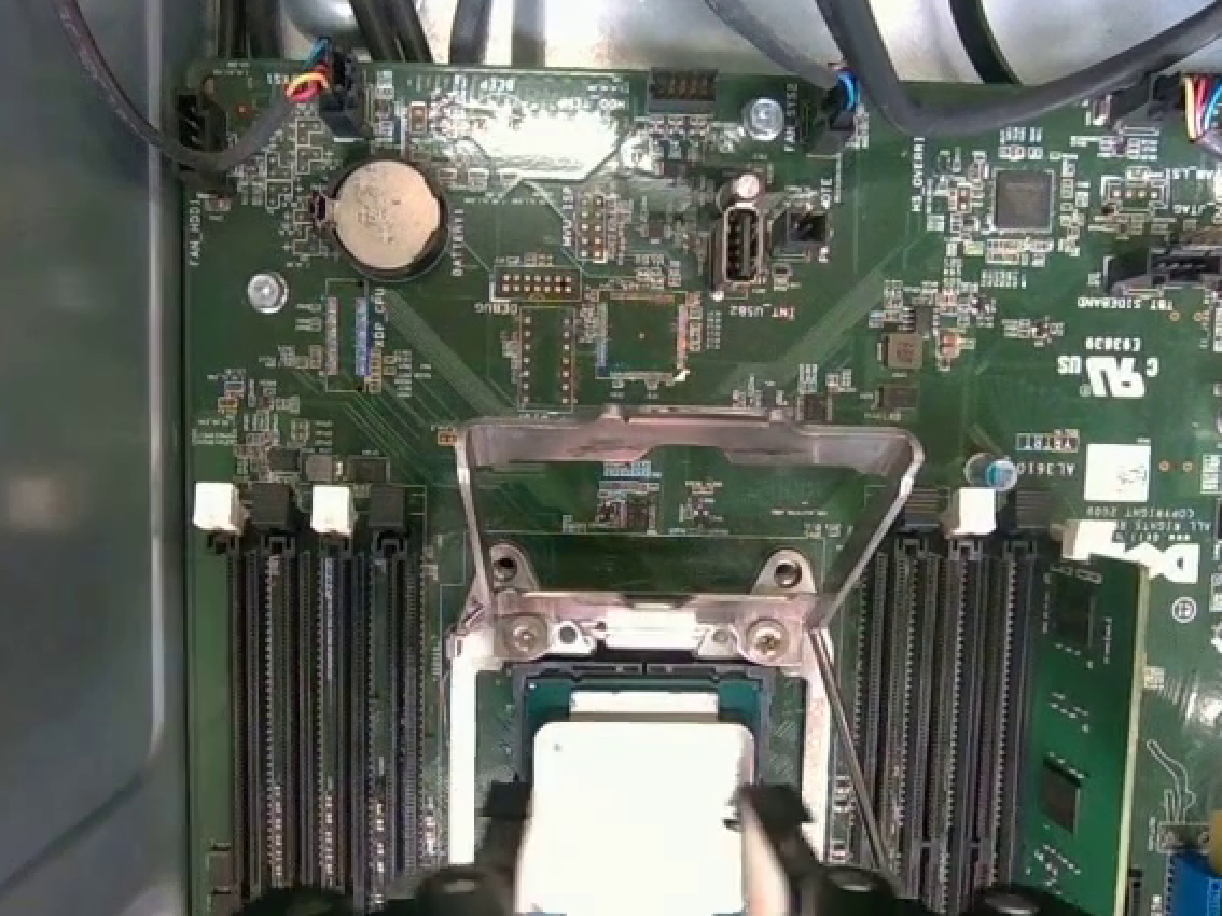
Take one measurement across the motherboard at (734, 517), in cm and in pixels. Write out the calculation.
Physical span ≈ 13.8 cm
Endpoints: (728, 786), (744, 75)
Span in the image = √((744 − 728)² + (786 − 75)²) = 711 px
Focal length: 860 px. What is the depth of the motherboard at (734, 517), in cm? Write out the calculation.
Distance = focal length × physical span ÷ span in the image = 860 × 13.8 ÷ 711 = 16.7 cm
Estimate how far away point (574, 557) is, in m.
0.170
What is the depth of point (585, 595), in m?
0.168
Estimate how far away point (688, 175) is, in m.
0.166
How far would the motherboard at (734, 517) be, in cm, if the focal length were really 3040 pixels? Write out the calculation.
Distance = focal length × physical span ÷ span in the image = 3040 × 13.8 ÷ 711 = 59.0 cm
